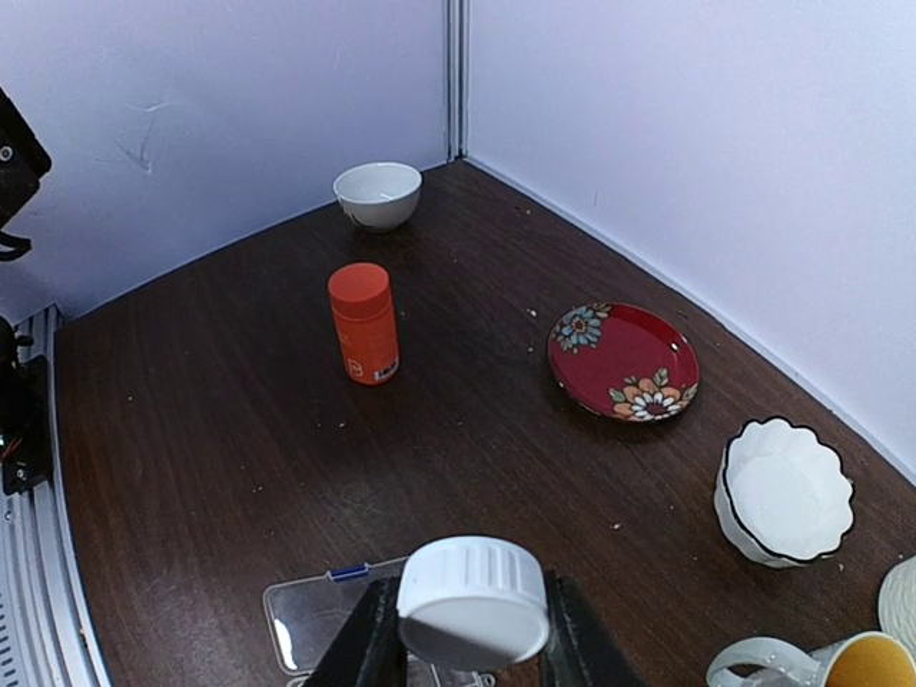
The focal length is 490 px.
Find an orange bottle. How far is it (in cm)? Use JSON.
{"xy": [361, 285], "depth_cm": 39.1}
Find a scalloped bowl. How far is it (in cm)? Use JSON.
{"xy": [783, 490], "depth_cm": 36.0}
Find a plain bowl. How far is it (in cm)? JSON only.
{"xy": [382, 211], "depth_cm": 58.5}
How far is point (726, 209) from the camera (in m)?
0.49
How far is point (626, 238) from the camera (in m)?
0.63
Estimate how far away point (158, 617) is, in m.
0.28
